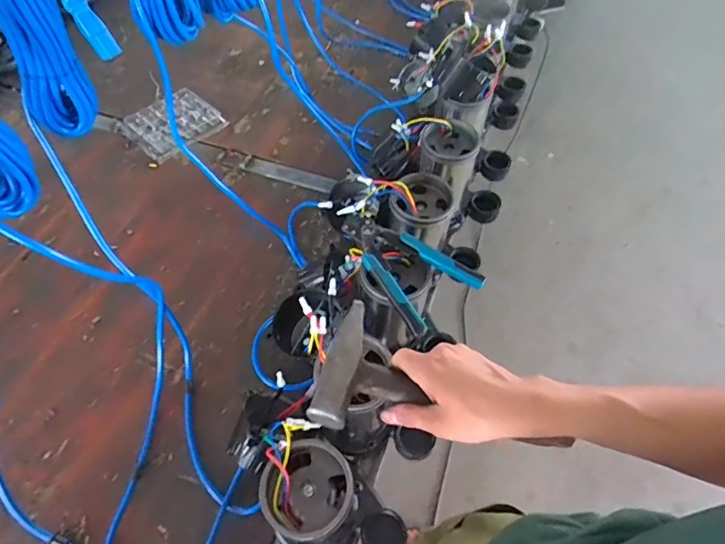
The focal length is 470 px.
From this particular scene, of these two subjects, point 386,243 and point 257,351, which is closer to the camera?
point 386,243

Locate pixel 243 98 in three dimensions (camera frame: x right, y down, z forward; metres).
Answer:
(-0.271, -0.394, 1.057)

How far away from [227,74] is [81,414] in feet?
2.690

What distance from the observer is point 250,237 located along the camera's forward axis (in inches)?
33.98

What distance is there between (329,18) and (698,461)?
4.008 feet

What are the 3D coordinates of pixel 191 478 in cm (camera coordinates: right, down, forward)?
(-23.1, 28.0, 63.0)

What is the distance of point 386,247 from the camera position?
0.599 m

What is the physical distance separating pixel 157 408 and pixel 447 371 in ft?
1.564

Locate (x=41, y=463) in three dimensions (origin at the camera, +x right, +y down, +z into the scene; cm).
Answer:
(-44.3, 26.3, 64.1)

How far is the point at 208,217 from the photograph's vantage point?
0.891 metres

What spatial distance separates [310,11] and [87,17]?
34.70 inches

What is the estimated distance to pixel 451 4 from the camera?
1.001 m

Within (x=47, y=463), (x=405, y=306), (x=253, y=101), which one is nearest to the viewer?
(x=405, y=306)

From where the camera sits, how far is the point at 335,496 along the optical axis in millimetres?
493

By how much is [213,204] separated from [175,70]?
19.87 inches

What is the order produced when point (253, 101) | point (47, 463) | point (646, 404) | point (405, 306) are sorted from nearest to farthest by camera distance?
point (646, 404) → point (405, 306) → point (47, 463) → point (253, 101)

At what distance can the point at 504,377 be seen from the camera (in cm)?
40.3

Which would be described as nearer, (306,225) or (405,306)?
(405,306)

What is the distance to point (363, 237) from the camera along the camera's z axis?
23.67 inches

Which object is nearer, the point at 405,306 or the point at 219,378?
the point at 405,306

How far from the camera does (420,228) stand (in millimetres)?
648

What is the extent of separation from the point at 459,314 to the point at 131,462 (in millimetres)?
1150

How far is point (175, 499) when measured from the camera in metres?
0.616
